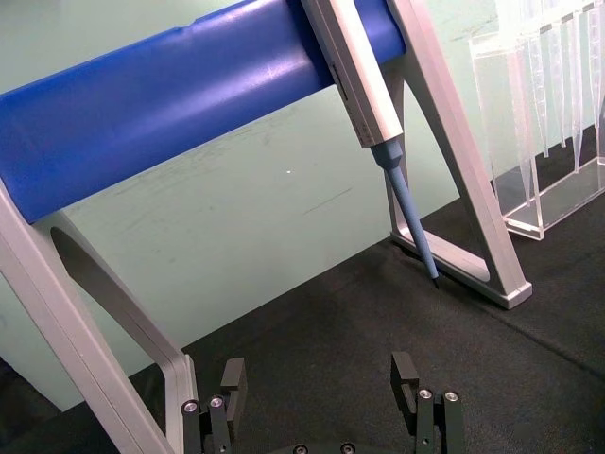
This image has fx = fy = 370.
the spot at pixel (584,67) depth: 390 mm
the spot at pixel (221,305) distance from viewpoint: 756 mm
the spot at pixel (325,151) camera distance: 727 mm
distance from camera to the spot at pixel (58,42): 528 mm
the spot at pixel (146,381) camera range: 389 mm
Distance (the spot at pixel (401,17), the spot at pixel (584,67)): 276 mm
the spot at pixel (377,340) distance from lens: 318 mm
